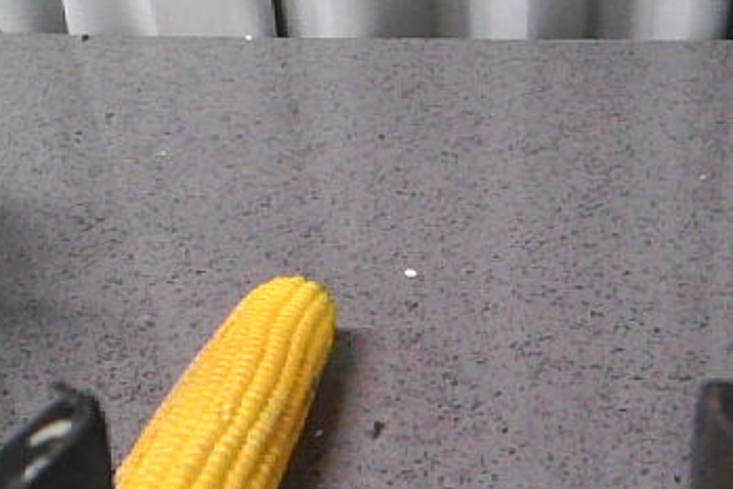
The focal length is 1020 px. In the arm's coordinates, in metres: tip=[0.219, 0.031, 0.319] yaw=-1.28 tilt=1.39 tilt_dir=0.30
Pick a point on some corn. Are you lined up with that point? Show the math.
Corn: at (202, 473)
Going straight down, the gripper lands: below the image
Error right in the image ≈ -0.073 m
Error up in the image ≈ 0.149 m
Image right, in the arm's axes = (cos(yaw), sin(yaw)) = (cos(-1.28), sin(-1.28)) = (0.287, -0.958)
Image up, in the arm's axes = (-sin(yaw), cos(yaw)) = (0.958, 0.287)
Move = error right * image right + error up * image up = -0.073 * (0.287, -0.958) + 0.149 * (0.958, 0.287) = (0.122, 0.113) m
New position = tip + move = (0.219, 0.031) + (0.122, 0.113) = (0.341, 0.144) m
Length of the move = sqrt(0.122^2 + 0.113^2) = 0.166 m
Lined up (within 0.02 m)? 0.166 >= 0.02, so no
